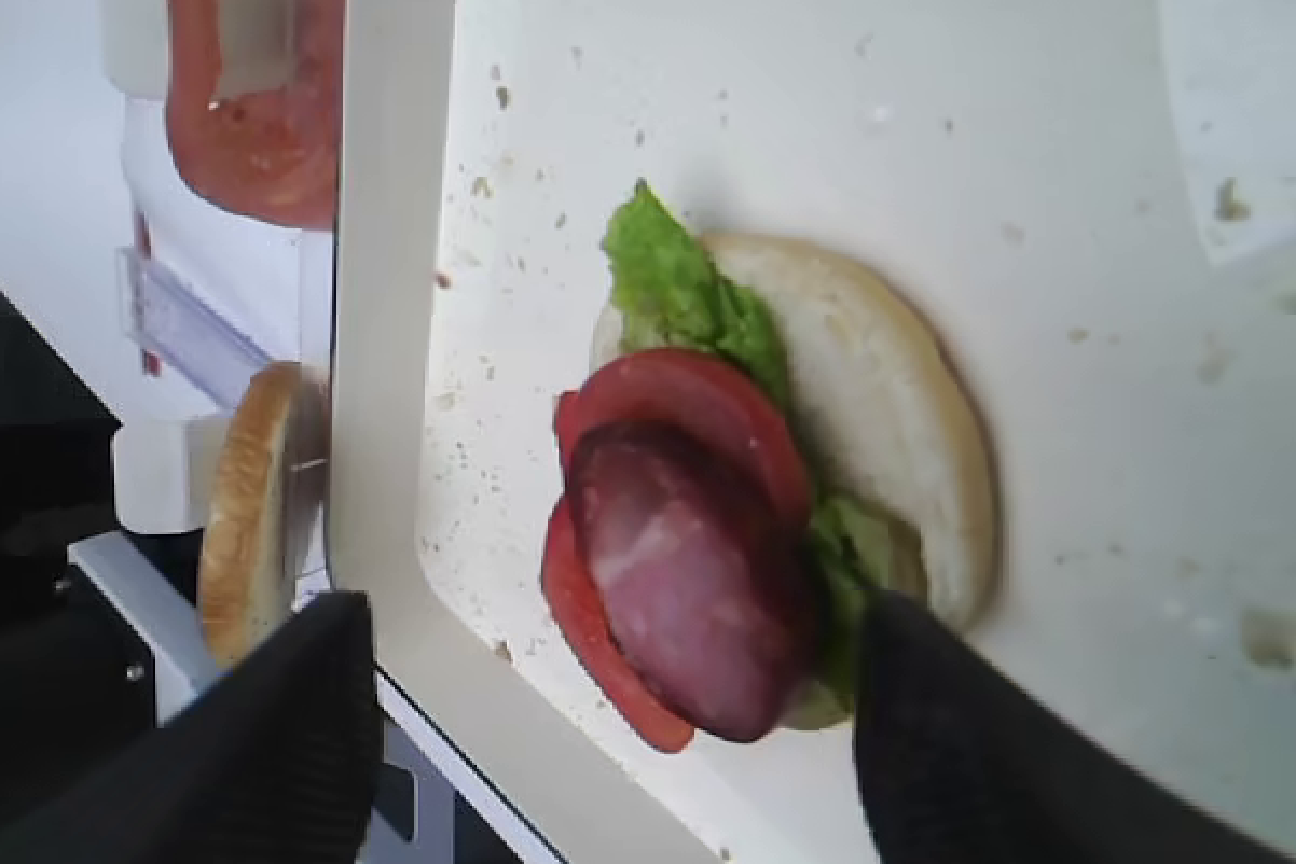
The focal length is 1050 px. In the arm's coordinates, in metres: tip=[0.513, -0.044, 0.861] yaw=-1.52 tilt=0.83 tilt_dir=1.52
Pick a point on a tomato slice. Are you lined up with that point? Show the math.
Tomato slice: at (576, 606)
Going straight down, the gripper lands at: (954, 503)
Offset right in the image ~ -0.073 m
Offset up in the image ~ -0.042 m
Image right, in the arm's axes = (cos(yaw), sin(yaw)) = (cos(-1.52), sin(-1.52)) = (0.051, -0.999)
Image up, in the arm's axes = (-sin(yaw), cos(yaw)) = (0.999, 0.051)
Move = offset right * image right + offset up * image up = -0.073 * (0.051, -0.999) + (-0.042) * (0.999, 0.051) = (-0.046, 0.071) m
Goal = tip + move = (0.513, -0.044) + (-0.046, 0.071) = (0.467, 0.027) m
Length of the move = sqrt((-0.046)**2 + 0.071**2) = 0.085 m
Lined up (within 0.02 m)? 0.085 >= 0.02, so no
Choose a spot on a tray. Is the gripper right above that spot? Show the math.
Tray: at (921, 89)
Going straight down, the gripper lands at: (954, 503)
Offset right in the image ~ -0.019 m
Offset up in the image ~ 0.062 m
Image right, in the arm's axes = (cos(yaw), sin(yaw)) = (cos(-1.52), sin(-1.52)) = (0.051, -0.999)
Image up, in the arm's axes = (-sin(yaw), cos(yaw)) = (0.999, 0.051)
Move = offset right * image right + offset up * image up = -0.019 * (0.051, -0.999) + 0.062 * (0.999, 0.051) = (0.061, 0.022) m
Goal = tip + move = (0.513, -0.044) + (0.061, 0.022) = (0.574, -0.022) m
Length of the move = sqrt(0.061**2 + 0.022**2) = 0.065 m
Lined up (within 0.02 m)? 0.065 >= 0.02, so no
